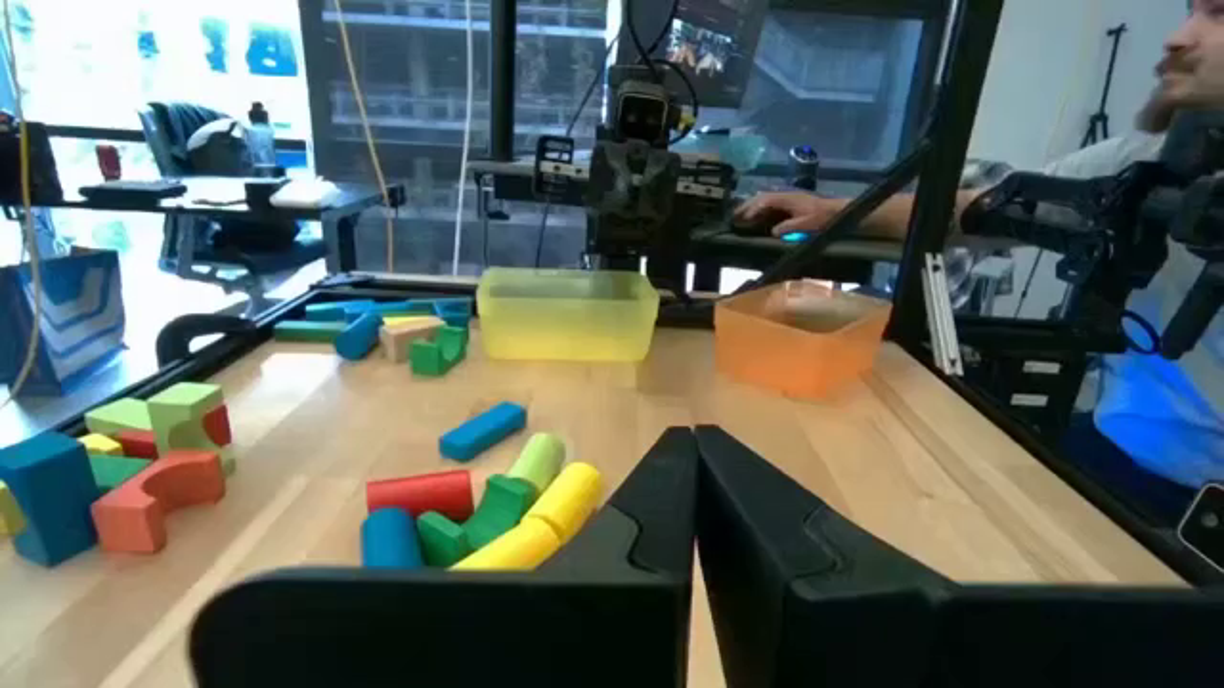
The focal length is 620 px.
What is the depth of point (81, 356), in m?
2.375
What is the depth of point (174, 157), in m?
2.539
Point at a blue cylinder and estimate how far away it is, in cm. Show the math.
Pixel: (389, 528)
Opposite edges: (362, 537), (415, 537)
Apparent size = 415 - 362 = 53 px
Physical size ~ 2.7 cm
Depth = focal length * physical size / apparent size = 620 * 2.7 / 53 = 31.6 cm
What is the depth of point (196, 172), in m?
2.552
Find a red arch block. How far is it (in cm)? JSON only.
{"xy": [180, 484], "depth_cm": 36.7}
